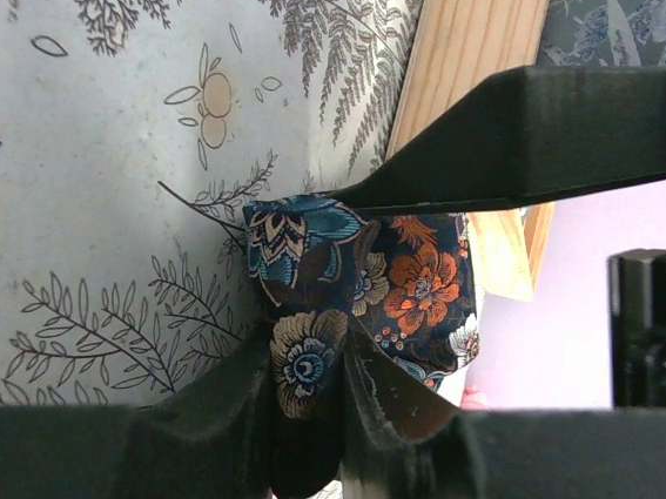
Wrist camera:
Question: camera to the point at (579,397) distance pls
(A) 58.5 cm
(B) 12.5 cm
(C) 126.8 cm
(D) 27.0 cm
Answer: A

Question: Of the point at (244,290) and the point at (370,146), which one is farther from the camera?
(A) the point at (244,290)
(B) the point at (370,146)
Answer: B

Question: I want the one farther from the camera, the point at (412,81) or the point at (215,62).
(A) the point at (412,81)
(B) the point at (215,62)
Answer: A

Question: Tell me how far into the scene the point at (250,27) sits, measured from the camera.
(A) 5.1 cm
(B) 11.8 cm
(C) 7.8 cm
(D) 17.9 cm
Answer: B

